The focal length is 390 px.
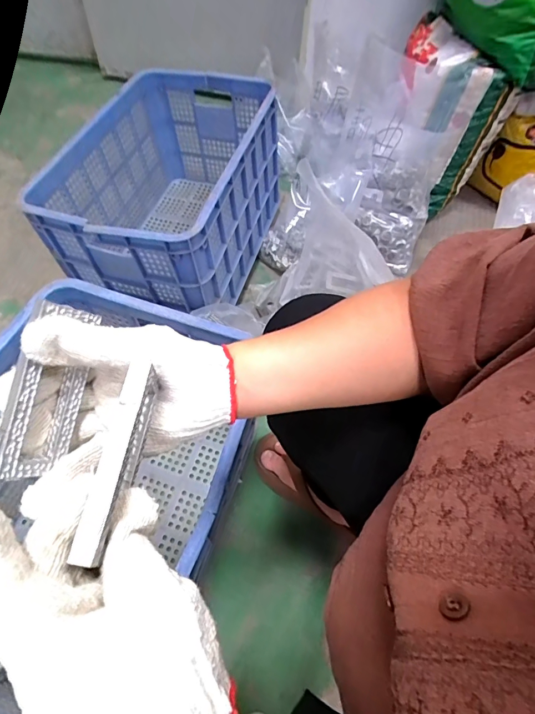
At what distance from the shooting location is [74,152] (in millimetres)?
753

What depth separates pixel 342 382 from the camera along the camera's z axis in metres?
0.30

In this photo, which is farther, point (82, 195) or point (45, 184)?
point (82, 195)

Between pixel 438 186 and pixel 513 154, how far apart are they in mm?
220

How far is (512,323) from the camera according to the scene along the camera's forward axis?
23.0cm

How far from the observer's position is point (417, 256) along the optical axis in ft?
3.51

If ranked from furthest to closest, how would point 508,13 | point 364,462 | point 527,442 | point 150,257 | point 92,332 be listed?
point 508,13 > point 150,257 > point 364,462 > point 92,332 > point 527,442

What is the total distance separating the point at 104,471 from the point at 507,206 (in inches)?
37.13

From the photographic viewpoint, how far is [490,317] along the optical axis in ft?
0.81

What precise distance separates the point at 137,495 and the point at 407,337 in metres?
0.22

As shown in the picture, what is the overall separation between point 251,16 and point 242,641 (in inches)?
56.22

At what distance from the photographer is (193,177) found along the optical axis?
1086 mm

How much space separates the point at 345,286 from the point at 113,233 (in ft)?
1.39

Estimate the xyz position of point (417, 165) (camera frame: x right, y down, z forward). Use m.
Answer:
(0.365, -0.467, 0.955)

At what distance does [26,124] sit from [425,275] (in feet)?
4.63

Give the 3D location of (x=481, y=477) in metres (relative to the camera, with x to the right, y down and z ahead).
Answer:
(0.104, 0.058, 0.191)

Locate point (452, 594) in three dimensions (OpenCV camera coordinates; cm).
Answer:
(8.4, 10.8, 17.9)

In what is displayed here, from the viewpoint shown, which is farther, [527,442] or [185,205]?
[185,205]

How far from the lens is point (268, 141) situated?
0.86 metres

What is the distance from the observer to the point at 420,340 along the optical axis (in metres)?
0.29

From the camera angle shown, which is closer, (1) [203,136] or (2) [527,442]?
(2) [527,442]

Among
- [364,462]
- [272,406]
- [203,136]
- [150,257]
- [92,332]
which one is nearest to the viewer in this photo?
[92,332]

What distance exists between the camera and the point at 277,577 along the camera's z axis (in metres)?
0.66
